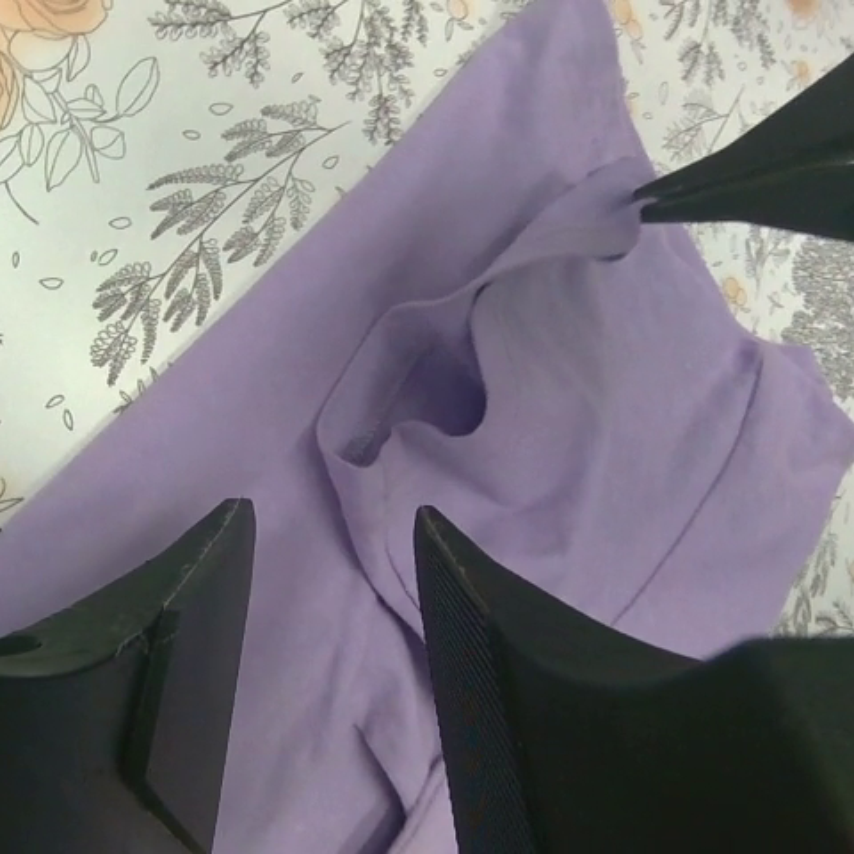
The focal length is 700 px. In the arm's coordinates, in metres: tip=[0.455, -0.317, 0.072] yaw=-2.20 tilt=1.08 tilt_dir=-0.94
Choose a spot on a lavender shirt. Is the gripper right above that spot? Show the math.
Lavender shirt: at (481, 346)
Spot straight below the gripper: (242, 517)
Offset right in the image ≈ 0.078 m
Offset up in the image ≈ 0.056 m
Image right, in the arm's axes = (cos(yaw), sin(yaw)) = (cos(-2.20), sin(-2.20)) = (-0.589, -0.808)
Image up, in the arm's axes = (-sin(yaw), cos(yaw)) = (0.808, -0.589)
Move = offset right * image right + offset up * image up = 0.078 * (-0.589, -0.808) + 0.056 * (0.808, -0.589) = (-0.001, -0.096) m
Goal = tip + move = (0.455, -0.317) + (-0.001, -0.096) = (0.454, -0.413) m
Length of the move = sqrt((-0.001)^2 + (-0.096)^2) = 0.096 m
Lined up (within 0.02 m)? 0.096 >= 0.02, so no
